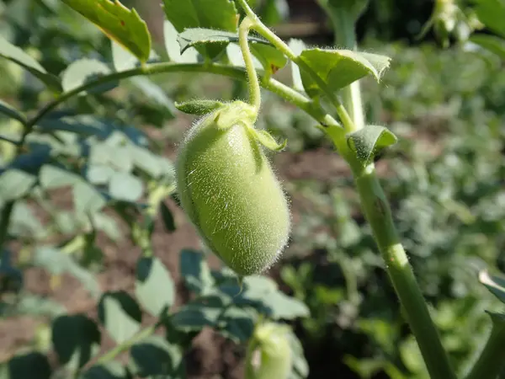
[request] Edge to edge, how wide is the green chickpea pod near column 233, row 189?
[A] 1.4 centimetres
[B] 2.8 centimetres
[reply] [A] 1.4 centimetres
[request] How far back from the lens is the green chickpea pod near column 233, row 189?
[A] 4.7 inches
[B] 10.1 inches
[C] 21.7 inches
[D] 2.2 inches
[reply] [A] 4.7 inches
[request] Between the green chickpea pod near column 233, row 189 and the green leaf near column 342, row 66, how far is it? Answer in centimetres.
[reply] 2.4 centimetres
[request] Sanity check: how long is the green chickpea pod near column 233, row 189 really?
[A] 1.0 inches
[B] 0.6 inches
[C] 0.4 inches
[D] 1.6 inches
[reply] [A] 1.0 inches
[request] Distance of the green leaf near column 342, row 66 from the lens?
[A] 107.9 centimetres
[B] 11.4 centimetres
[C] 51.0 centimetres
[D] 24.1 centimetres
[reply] [B] 11.4 centimetres
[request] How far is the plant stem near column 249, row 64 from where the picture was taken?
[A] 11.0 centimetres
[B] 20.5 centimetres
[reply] [A] 11.0 centimetres
